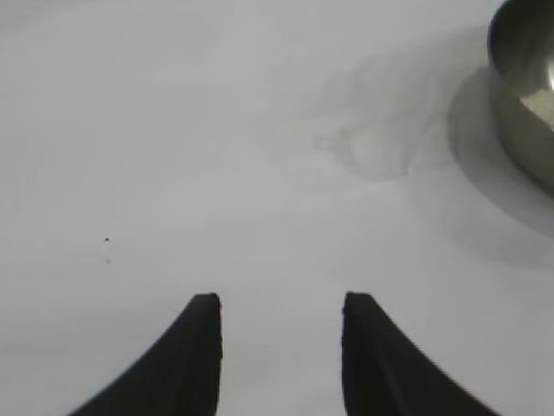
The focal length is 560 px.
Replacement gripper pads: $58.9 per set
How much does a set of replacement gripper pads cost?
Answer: A set of replacement gripper pads costs $58.9.
Estimate depth: the spot at [371, 146].
Answer: ~17.9in
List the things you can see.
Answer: A white surface, part of a rounded container, two dark gripper fingers
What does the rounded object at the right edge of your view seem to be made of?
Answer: Shiny metal
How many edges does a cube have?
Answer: A cube has 12 edges.
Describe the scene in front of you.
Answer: I'm looking at a pale, mostly empty surface with a couple of tiny dark specks on the left. Part of a rounded, silvery-grey container is visible at the upper right, with a soft shadow and reflection beside it. My two dark gripper fingers reach in from the bottom.
